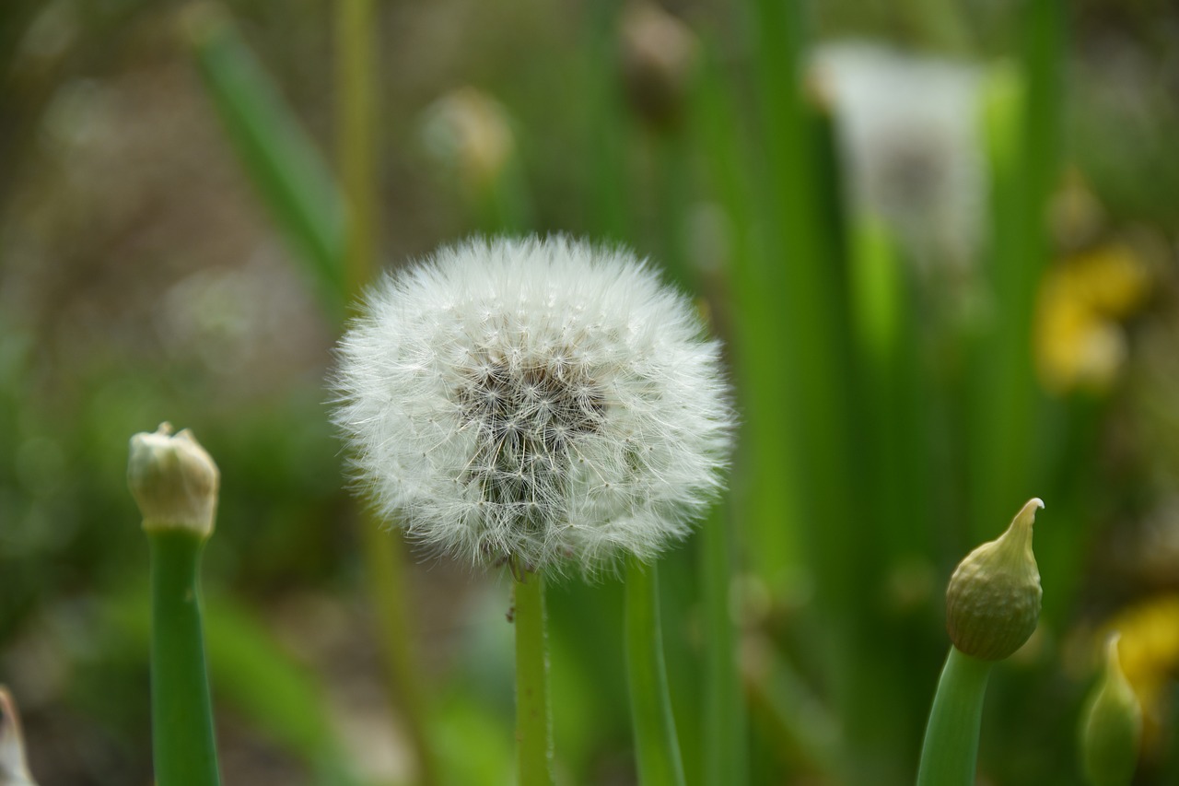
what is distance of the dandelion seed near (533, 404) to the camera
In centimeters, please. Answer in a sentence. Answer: The camera is separated from the dandelion seed near (533, 404) by 19.8 centimeters.
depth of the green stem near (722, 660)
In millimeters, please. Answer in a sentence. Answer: From where the picture was taken, the green stem near (722, 660) is about 252 millimeters away.
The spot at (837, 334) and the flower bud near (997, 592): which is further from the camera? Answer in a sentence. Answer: Given the spot at (837, 334) and the flower bud near (997, 592), the farther one from the lens is the spot at (837, 334).
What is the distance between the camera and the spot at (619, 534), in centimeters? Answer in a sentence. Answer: The distance from the camera to the spot at (619, 534) is 19.5 centimeters.
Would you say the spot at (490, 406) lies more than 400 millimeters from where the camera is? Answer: No
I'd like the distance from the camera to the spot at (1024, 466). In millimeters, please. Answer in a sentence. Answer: The distance between the lens and the spot at (1024, 466) is 349 millimeters.
